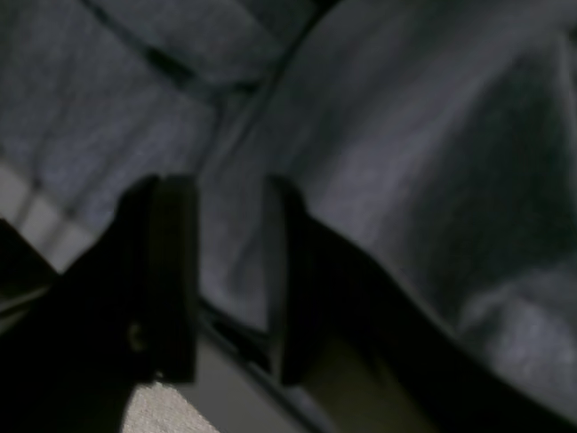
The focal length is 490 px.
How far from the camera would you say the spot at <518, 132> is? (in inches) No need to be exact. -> 7
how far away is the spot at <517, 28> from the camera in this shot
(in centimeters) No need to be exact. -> 18
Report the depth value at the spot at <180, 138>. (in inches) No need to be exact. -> 7
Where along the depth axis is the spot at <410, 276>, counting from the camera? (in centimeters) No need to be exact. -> 19
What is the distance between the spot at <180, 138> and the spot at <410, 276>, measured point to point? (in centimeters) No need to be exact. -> 10
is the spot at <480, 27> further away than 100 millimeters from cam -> Yes
